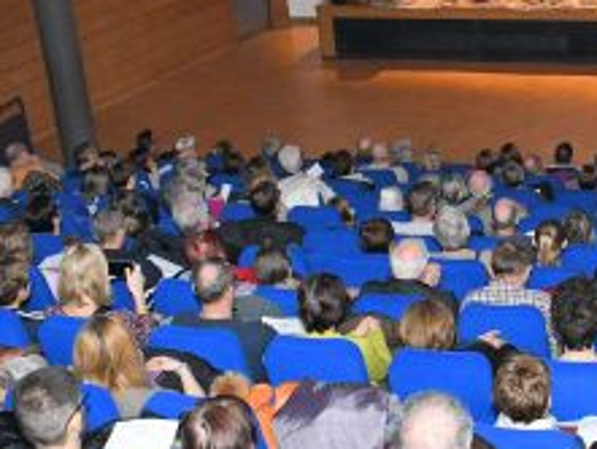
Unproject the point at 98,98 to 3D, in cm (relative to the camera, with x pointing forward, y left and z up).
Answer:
(1523, 223, 143)

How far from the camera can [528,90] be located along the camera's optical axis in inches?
575

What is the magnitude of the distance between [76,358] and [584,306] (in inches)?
77.0

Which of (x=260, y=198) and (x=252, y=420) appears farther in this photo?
(x=260, y=198)

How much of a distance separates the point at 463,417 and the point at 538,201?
18.3ft

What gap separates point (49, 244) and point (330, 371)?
2948mm

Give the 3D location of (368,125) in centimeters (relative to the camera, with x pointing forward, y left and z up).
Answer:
(1394, -74, 105)

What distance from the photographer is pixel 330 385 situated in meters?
4.37

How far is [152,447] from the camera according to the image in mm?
4333

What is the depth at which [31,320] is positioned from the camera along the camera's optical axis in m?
6.23

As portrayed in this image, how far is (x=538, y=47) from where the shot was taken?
1546 cm

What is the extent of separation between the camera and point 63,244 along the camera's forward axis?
7.74m

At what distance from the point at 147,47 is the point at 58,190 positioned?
6442 mm

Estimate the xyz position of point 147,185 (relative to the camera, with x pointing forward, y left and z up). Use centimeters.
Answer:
(1016, 113, 30)

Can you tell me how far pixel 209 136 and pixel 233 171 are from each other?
140 inches

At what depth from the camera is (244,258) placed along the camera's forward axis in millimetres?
7553

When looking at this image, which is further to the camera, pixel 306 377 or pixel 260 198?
pixel 260 198

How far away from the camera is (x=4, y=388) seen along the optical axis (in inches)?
208

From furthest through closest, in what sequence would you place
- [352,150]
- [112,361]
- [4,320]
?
[352,150], [4,320], [112,361]

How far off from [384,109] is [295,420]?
1038cm

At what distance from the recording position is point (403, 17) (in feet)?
52.4

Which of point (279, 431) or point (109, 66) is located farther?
point (109, 66)

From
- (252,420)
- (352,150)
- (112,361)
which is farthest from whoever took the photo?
(352,150)
